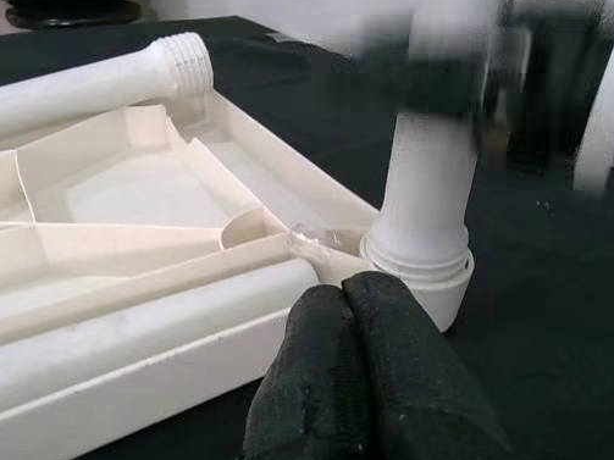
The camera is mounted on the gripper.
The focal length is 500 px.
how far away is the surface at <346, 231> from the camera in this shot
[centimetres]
26 cm.
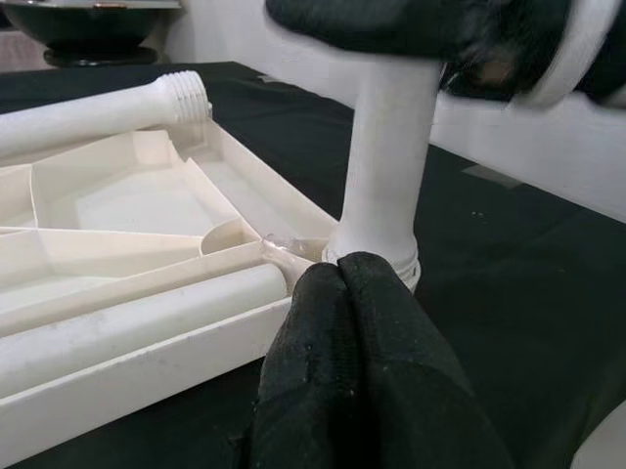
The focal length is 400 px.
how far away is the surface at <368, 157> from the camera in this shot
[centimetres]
19 cm.
